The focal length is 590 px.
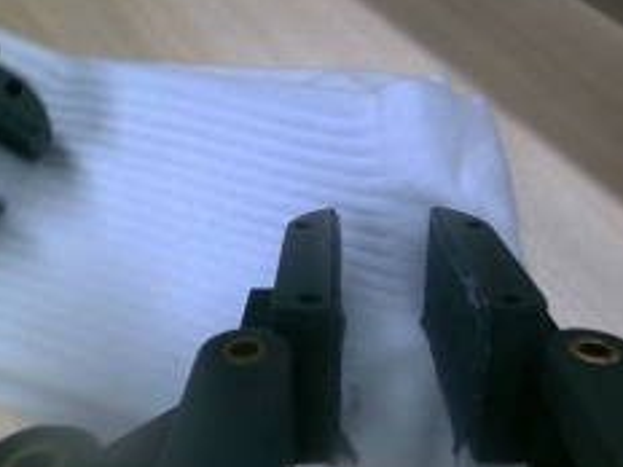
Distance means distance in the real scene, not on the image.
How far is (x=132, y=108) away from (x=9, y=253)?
0.04 metres

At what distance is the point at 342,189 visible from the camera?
112 millimetres

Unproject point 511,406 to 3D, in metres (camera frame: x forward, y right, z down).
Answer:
(0.073, 0.025, 0.022)

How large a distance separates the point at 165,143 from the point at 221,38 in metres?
0.04

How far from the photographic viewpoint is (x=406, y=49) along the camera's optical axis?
138 millimetres

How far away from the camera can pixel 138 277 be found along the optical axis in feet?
0.38

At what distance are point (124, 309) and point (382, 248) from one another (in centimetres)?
5.1

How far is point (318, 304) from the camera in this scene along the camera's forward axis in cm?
7.1

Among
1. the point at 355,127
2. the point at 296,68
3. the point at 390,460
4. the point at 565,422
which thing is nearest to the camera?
the point at 565,422

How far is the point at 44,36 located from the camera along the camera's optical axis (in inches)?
6.68

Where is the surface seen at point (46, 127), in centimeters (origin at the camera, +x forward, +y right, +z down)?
(12.1, -5.4, -2.2)

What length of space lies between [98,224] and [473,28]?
96mm

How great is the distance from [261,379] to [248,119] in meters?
0.07

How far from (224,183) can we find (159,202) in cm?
1.5

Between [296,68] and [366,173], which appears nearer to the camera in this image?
[366,173]

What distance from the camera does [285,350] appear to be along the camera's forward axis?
0.216ft

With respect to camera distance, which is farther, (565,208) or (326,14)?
(326,14)

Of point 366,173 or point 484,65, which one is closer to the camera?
point 366,173

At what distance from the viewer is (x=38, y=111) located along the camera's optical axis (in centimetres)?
12.0

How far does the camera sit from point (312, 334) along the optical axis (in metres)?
0.07

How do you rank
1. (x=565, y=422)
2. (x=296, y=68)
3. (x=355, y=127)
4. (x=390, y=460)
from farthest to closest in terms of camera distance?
(x=296, y=68) → (x=355, y=127) → (x=390, y=460) → (x=565, y=422)

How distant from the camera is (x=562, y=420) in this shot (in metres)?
0.06

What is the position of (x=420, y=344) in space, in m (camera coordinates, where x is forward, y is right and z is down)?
(0.097, 0.018, 0.019)
